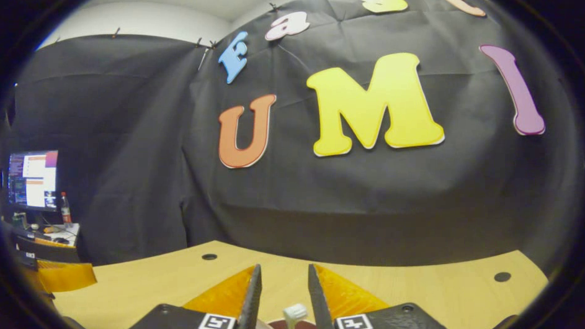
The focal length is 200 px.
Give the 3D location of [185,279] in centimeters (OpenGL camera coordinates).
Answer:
(-29.1, -34.8, -39.6)

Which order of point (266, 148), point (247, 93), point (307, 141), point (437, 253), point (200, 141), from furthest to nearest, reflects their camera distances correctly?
point (200, 141) > point (247, 93) > point (266, 148) > point (307, 141) > point (437, 253)

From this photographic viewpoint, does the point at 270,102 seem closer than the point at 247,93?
Yes

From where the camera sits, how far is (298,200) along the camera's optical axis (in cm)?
56.6

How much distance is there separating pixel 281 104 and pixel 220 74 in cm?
59.6

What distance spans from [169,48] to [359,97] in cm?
134.5

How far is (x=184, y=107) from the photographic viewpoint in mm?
1053

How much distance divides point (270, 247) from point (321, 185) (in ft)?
0.996

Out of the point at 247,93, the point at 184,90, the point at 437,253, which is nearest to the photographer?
the point at 437,253

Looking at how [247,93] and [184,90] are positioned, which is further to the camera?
[184,90]

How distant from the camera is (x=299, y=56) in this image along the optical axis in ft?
2.201

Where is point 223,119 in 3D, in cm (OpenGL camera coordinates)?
(-32.6, 24.8, -89.3)

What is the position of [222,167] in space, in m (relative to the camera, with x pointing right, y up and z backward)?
(-0.299, -0.010, -0.818)

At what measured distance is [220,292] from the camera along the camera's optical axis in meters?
0.084

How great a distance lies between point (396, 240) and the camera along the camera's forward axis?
410 mm

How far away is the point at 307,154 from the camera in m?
0.584

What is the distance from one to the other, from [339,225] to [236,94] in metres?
0.778

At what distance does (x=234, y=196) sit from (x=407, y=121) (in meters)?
0.642

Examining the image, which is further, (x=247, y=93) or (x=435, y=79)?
(x=247, y=93)

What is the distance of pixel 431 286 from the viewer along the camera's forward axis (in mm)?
279

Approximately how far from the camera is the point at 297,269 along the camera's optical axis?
0.490 metres

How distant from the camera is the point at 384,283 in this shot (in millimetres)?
353

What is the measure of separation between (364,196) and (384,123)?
0.705 ft
